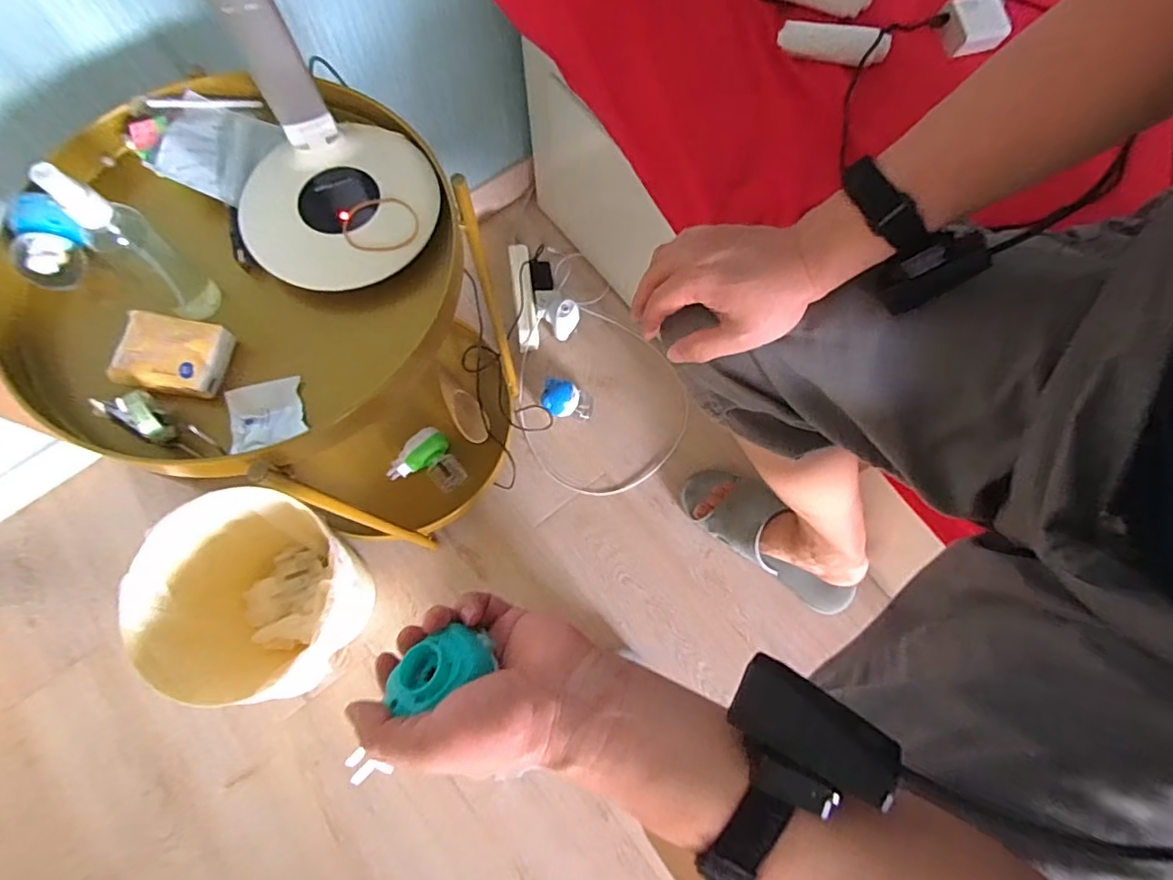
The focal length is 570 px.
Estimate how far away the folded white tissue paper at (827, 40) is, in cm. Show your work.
Opposite edges: (776, 38), (890, 48)
True size: about 11.6 cm
Apparent size = sqrt((890 - 776)^2 + (48 - 38)^2) = 114 px
Depth = focal length * true size / apparent size = 570 * 11.6 / 114 = 58.0 cm
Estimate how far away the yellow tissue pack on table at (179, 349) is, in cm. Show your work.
Opposite edges: (117, 345), (229, 365)
True size: about 8.8 cm
Apparent size = sqrt((229 - 117)^2 + (365 - 345)^2) = 114 px
Depth = focal length * true size / apparent size = 570 * 8.8 / 114 = 44.0 cm
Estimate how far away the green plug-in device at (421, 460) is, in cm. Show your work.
Opposite edges: (386, 473), (466, 473)
True size: about 11.5 cm
Apparent size = 466 - 386 = 80 px
Depth = focal length * true size / apparent size = 570 * 11.5 / 80 = 81.9 cm
